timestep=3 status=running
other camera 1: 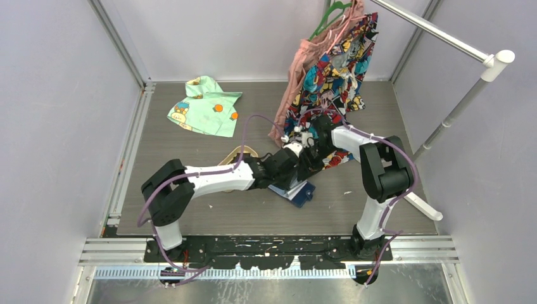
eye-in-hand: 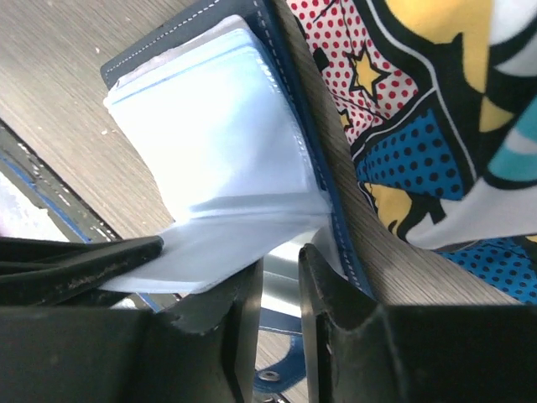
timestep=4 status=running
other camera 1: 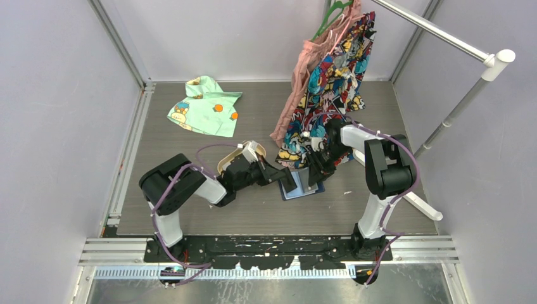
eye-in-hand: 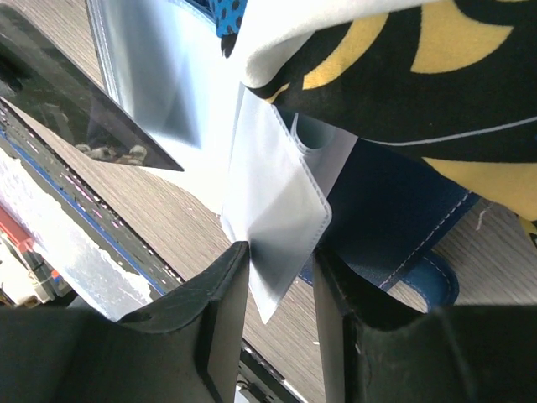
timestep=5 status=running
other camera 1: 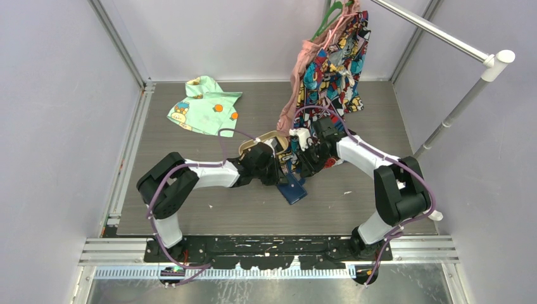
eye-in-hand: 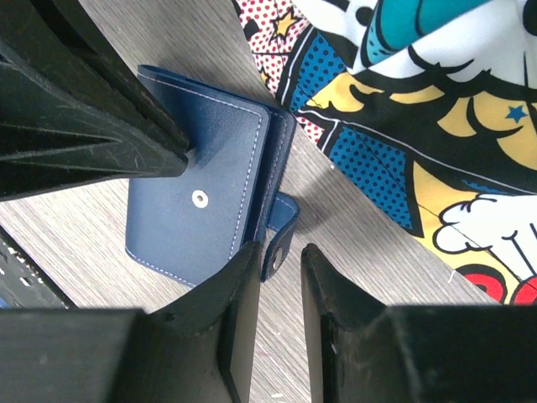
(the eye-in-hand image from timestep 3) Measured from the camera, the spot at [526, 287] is 0.11 meters away.
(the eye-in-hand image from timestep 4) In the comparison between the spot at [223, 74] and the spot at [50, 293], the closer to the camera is the spot at [223, 74].
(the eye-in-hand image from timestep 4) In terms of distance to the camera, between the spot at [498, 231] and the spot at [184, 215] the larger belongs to the spot at [184, 215].
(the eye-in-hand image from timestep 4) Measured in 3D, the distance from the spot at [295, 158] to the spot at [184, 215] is 0.15 meters.
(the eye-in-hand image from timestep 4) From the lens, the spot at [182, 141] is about 0.17 meters away.
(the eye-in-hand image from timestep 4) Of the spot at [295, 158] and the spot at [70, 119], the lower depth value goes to the spot at [295, 158].
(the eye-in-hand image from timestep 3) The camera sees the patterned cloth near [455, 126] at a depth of 0.08 meters.
